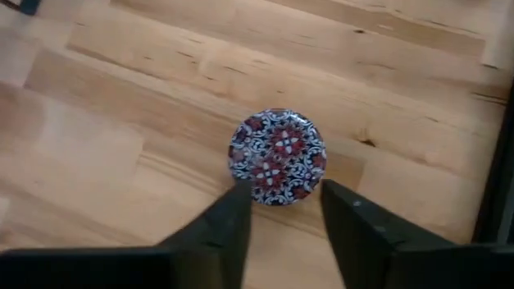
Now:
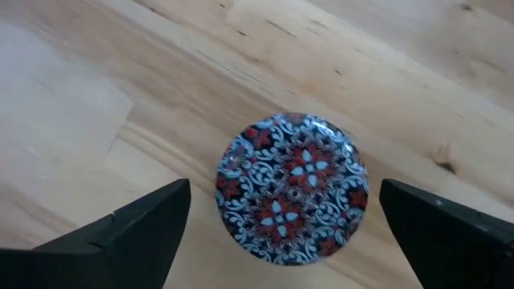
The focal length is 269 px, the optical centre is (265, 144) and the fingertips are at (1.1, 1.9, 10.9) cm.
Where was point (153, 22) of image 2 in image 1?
[149, 82]
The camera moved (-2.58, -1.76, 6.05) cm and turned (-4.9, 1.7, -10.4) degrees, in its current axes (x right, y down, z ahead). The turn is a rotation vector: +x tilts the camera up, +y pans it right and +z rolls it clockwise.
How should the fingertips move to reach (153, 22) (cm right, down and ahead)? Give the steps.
Same point in image 1: (149, 82)
Lens distortion: small
Without the rotation = (149, 82) rotated by (4.9, -1.7, 10.4) degrees = (152, 35)
Parallax in y = 35 − 22 = 13 px
Pixels from centre = 35 − 144 = -109 px
Depth = (focal length × move down − pixels from centre × move ahead) / parallax = (269 × (-1.76) − (-109) × 6.05) / 13 = (-473.44 − (-659.45)) / 13 = 186.01 / 13 = 14.3 cm
Right of the camera = (x − centre x) × depth / focal length = (153 − 265) × 14.3 / 269 = -6.0 cm
Down from the camera = (y − centre y) × depth / focal length = (22 − 144) × 14.3 / 269 = -6.5 cm
Offset = (right, down, depth) − fingertips = (-6.0, -6.5, 14.3) − (1.1, 1.9, 10.9) = (-7.1, -8.4, 3.4) cm
Is that point where the fingertips would close? no
